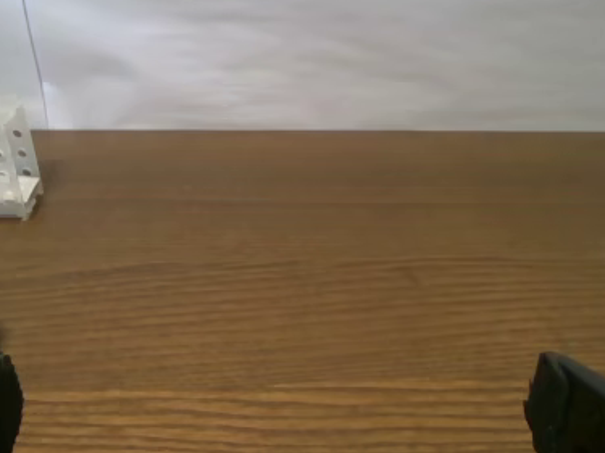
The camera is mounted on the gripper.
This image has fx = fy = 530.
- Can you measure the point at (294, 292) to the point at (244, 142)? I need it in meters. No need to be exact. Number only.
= 0.26
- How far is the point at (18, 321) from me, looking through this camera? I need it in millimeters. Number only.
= 338
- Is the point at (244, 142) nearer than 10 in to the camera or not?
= nope
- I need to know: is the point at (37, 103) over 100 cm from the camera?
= nope
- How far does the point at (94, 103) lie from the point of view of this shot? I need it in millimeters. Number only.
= 590
